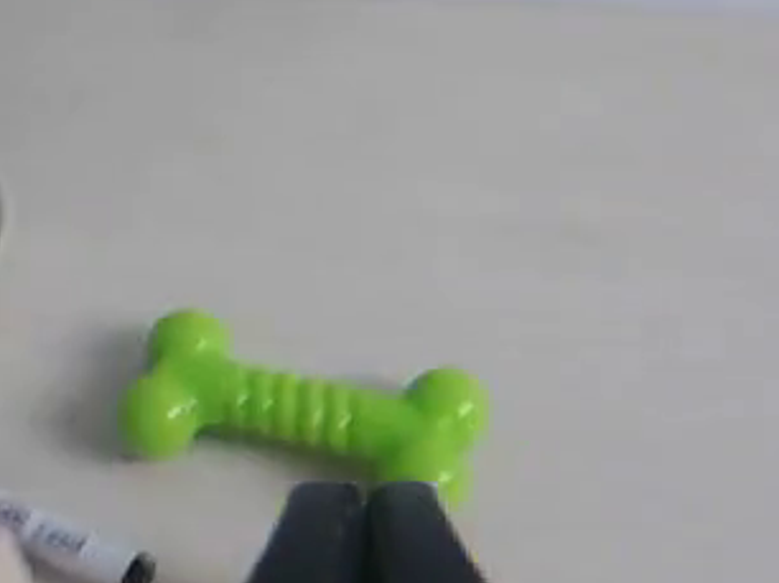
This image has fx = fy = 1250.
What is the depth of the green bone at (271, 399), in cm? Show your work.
Real size ≈ 12.9 cm
Edges: (136, 379), (481, 432)
Apparent size = sqrt((481 - 136)^2 + (432 - 379)^2) = 349 px
Depth = focal length * real size / apparent size = 1250 * 12.9 / 349 = 46.2 cm
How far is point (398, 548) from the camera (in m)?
0.10
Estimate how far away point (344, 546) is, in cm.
10.0
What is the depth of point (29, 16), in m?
0.64
